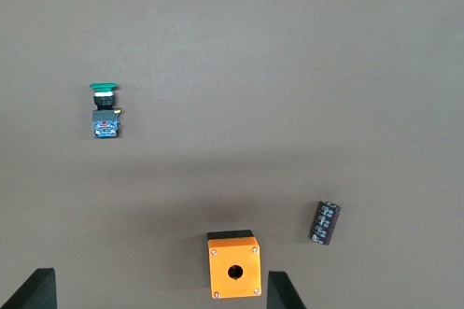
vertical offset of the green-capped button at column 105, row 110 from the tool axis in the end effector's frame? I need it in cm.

Up: 7.3 cm

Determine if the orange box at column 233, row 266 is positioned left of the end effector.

No

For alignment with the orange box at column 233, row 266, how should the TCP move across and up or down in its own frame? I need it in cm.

Right: 8.0 cm / down: 15.5 cm

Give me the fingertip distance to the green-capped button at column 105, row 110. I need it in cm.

39.0 cm

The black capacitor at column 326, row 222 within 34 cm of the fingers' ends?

No

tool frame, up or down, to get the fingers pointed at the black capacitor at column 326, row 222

Down

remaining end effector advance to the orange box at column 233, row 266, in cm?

35.1 cm

